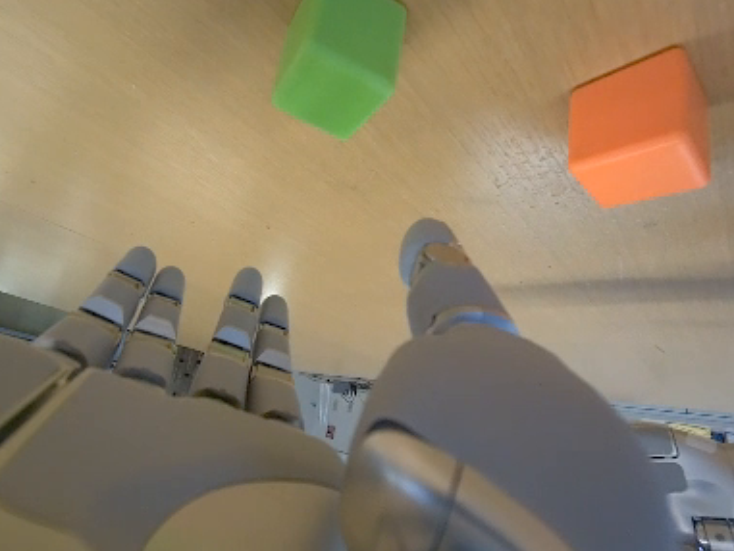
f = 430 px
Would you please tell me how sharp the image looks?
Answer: Slightly soft, but clear enough
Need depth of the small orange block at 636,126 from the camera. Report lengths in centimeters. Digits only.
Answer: 21
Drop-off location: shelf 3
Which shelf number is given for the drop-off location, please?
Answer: The drop-off location is shelf 3.
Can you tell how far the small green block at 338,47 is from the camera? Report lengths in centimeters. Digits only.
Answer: 17
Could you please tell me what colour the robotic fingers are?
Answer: The robotic fingers are grey.
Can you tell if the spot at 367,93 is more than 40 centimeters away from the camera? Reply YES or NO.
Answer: NO.
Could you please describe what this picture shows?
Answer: A grey robotic hand with its fingers extended is held over a light wooden surface with two coloured blocks on it.
